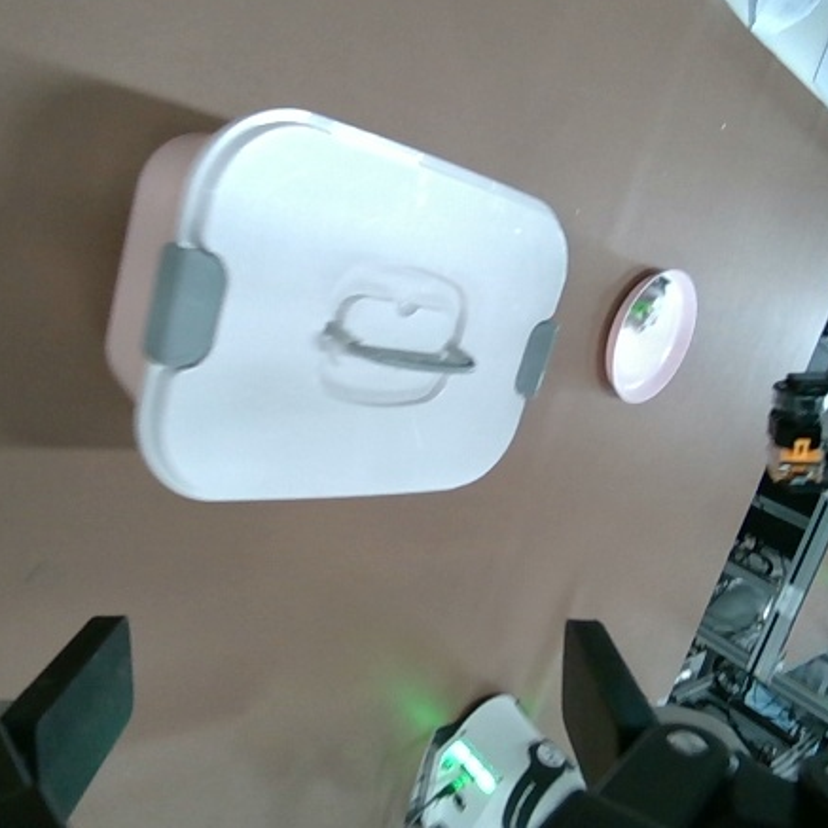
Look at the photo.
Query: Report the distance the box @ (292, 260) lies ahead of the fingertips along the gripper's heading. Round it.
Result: 0.27 m
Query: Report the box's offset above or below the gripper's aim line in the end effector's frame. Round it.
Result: Up by 0.11 m
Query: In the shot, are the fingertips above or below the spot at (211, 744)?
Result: Above
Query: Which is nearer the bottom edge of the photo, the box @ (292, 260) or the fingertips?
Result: The fingertips
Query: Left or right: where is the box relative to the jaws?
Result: Left
